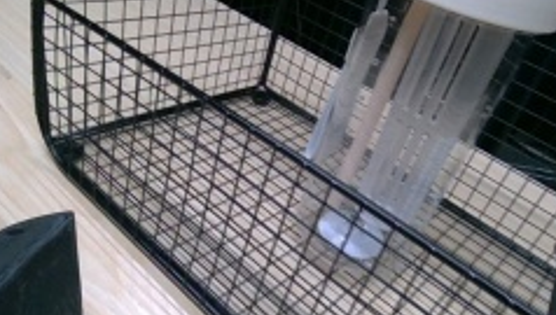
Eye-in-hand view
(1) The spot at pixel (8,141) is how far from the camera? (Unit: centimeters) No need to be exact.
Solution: Roughly 31cm.
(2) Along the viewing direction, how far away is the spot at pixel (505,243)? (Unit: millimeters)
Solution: Around 355mm.
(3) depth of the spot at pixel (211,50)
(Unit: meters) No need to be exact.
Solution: 0.50m or so.
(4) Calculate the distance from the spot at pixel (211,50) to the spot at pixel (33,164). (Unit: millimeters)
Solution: Just about 240mm.
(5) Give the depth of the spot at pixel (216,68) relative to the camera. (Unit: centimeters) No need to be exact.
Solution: Estimated at 48cm.
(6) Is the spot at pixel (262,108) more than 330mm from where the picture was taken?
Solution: yes
